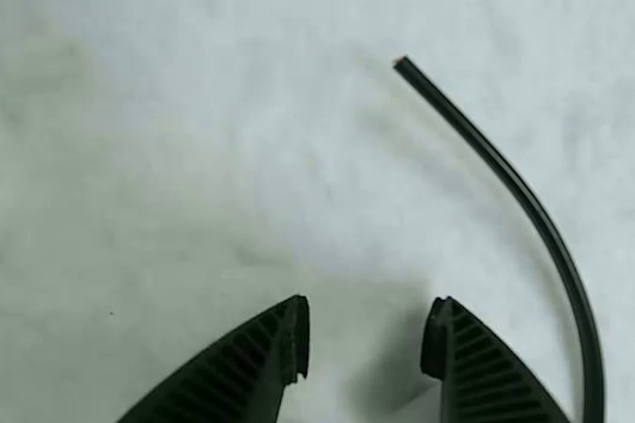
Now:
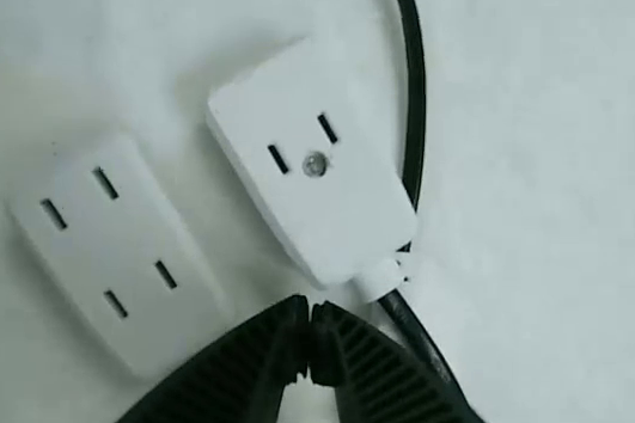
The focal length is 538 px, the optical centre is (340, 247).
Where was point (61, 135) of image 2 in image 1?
hidden
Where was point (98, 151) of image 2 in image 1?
out of view
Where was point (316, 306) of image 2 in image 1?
on the gripper
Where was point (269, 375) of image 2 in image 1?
on the gripper
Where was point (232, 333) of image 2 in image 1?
on the gripper
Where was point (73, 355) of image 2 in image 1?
out of view
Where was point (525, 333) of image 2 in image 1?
out of view
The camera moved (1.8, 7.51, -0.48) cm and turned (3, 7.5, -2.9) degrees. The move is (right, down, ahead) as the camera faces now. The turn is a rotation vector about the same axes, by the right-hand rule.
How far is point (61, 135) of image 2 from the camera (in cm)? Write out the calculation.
Match in image 1: hidden, so can't triangulate
Depth ≈ 13.7 cm
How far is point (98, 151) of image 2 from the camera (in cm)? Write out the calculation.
Match in image 1: out of view, so can't triangulate
Depth ≈ 13.0 cm
